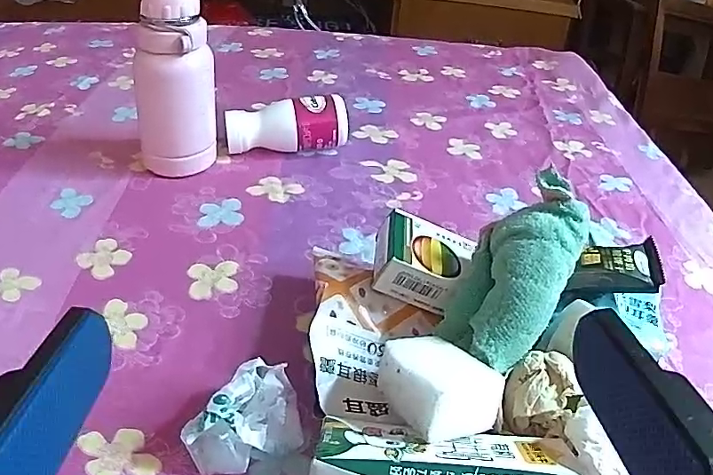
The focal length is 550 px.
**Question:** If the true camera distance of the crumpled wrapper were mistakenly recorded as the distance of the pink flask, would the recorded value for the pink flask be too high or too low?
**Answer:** too low

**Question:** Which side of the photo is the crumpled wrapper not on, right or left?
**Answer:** right

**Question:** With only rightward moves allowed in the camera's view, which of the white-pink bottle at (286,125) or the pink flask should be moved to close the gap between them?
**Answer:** the pink flask

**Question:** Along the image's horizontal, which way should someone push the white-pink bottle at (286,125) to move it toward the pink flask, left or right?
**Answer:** left

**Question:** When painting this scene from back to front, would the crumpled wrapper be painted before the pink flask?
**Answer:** no

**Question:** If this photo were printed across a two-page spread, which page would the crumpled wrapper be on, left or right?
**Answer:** left

